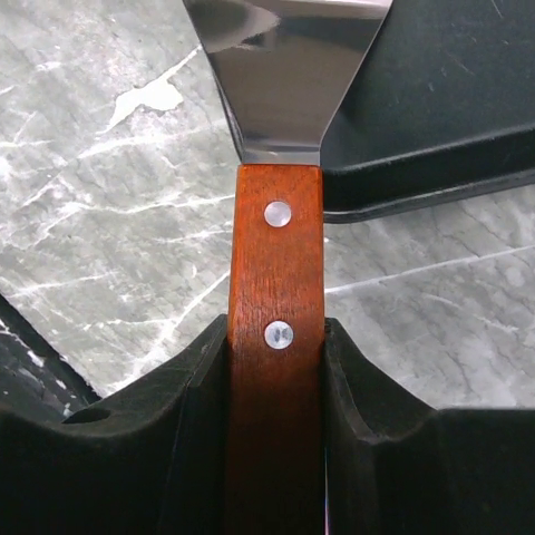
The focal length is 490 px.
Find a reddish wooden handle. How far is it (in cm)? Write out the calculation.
Pixel: (276, 275)
Endpoints: (231, 349), (321, 349)
Size in the image = 321 - 231 = 90 px
Physical size ~ 2.1 cm
Distance from the camera = focal length * physical size / size in the image = 490 * 2.1 / 90 = 11.4 cm
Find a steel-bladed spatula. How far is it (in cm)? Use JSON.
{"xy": [287, 47], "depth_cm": 14.3}
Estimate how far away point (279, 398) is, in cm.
11.2
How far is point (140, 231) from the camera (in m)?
0.217
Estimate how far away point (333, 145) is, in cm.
19.4
